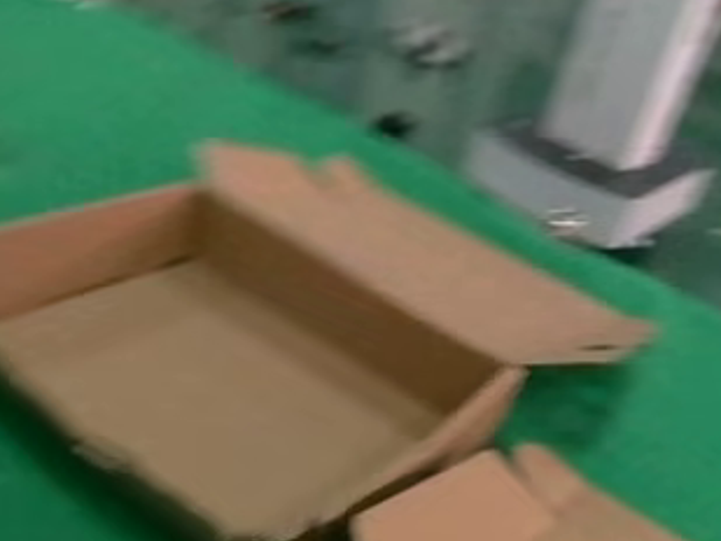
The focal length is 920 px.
> Camera-to-point x=246, y=509 range?
431 mm
> Camera-to-point x=239, y=82 range?
951 mm
> Camera-to-point x=556, y=287 range?
703 mm
> Camera-to-point x=575, y=106 range?
2614 mm
> Camera-to-point x=346, y=283 range?
553 mm
> Camera-to-point x=425, y=5 range?
5141 mm
